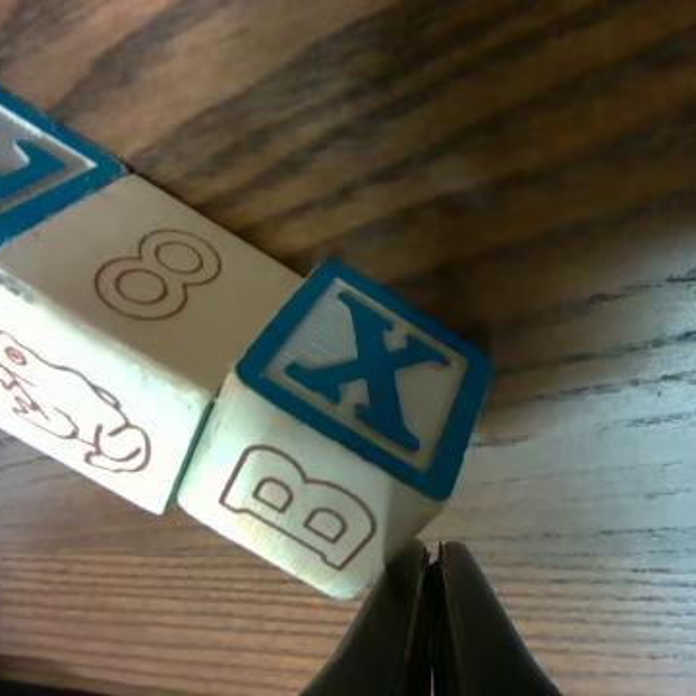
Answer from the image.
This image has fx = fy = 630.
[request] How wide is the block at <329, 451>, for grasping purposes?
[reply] 1.2 inches.
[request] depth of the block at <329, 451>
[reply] 3.0 inches.
